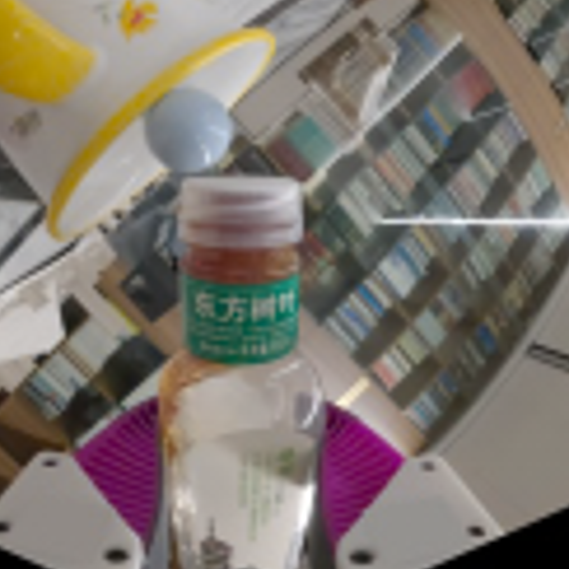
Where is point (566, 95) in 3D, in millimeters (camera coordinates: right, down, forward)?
(2790, -1667, 2852)

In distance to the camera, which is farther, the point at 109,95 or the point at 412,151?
the point at 412,151

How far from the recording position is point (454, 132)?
8.408 feet

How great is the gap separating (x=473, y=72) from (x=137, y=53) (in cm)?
327.6

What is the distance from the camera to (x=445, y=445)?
288.2 cm

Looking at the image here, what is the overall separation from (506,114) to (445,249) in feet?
4.152

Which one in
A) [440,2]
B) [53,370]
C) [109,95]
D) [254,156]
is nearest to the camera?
[109,95]

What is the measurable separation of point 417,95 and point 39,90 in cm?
284.5

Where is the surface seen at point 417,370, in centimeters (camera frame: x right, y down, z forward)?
(94.8, 62.1, 274.9)

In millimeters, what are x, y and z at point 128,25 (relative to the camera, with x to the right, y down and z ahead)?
(-35, -59, 74)

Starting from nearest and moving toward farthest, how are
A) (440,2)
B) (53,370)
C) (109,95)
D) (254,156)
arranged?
(109,95) → (254,156) → (53,370) → (440,2)

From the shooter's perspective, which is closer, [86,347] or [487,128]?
[86,347]

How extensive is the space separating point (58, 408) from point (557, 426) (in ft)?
11.147

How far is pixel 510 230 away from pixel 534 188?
47.2cm

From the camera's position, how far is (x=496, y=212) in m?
2.749

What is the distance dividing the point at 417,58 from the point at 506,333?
2207 millimetres

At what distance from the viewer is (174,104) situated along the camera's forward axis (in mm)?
79

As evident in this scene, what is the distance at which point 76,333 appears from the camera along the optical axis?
2.146 m

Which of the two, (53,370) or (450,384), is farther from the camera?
(450,384)

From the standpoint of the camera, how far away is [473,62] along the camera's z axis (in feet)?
8.356

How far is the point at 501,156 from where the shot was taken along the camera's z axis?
270.4 centimetres

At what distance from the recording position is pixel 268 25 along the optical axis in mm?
427

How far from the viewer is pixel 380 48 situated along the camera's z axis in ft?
2.559
